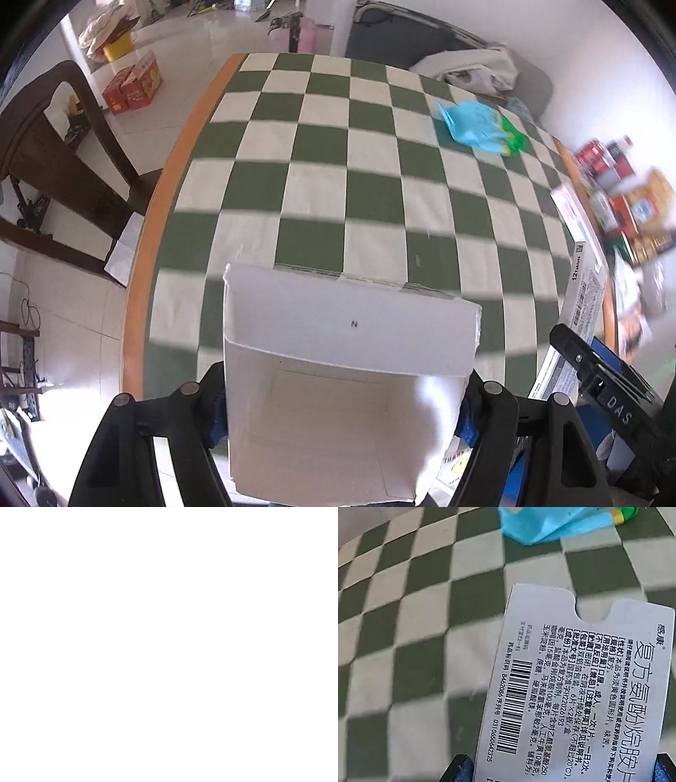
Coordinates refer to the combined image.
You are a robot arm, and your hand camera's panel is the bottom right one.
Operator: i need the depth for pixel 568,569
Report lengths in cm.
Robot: Maybe 33.3cm.
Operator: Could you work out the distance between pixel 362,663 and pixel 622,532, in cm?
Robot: About 37.5cm.
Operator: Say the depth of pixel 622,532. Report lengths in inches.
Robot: Depth: 13.5in.
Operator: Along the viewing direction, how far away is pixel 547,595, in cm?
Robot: About 11.5cm.
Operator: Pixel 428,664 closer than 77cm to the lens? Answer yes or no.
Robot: Yes.
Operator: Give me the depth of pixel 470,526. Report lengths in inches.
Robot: Pixel 470,526 sits about 16.9in away.
